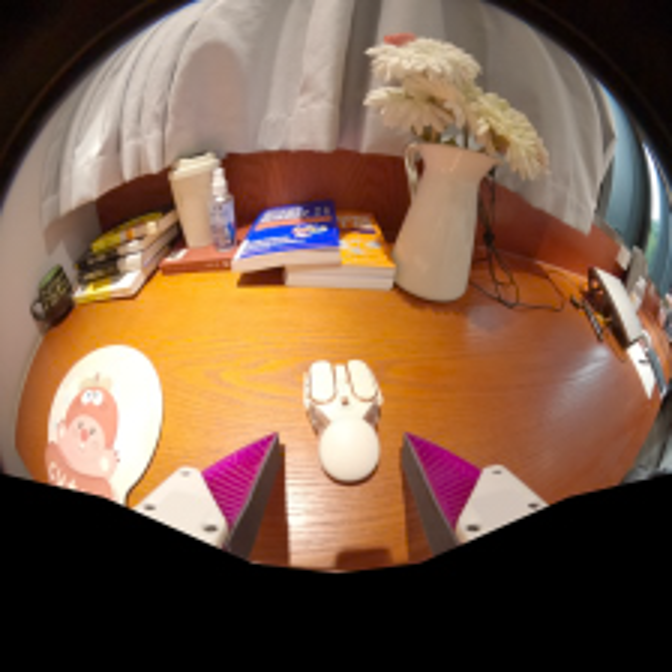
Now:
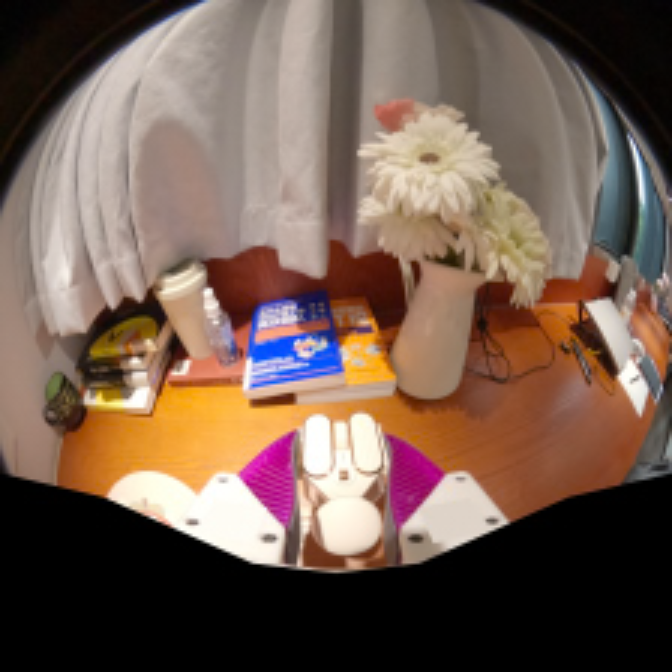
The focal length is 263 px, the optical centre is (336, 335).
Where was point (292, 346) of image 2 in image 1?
[291, 230]
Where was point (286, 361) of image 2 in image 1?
[281, 239]
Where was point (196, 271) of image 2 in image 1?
[211, 157]
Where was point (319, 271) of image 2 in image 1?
[326, 145]
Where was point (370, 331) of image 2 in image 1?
[372, 233]
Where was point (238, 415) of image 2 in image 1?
[223, 294]
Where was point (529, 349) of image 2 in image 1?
[538, 292]
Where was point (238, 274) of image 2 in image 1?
[251, 177]
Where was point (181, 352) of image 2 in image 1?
[181, 243]
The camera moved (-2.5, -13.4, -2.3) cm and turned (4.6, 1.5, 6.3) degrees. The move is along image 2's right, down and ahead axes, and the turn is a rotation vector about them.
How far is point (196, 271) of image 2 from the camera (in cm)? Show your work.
Match in image 1: (211, 157)
Lens distortion: too large to triangulate
Depth: about 33.9 cm
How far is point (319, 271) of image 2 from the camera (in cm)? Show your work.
Match in image 1: (326, 145)
Lens distortion: too large to triangulate
Depth: about 30.0 cm
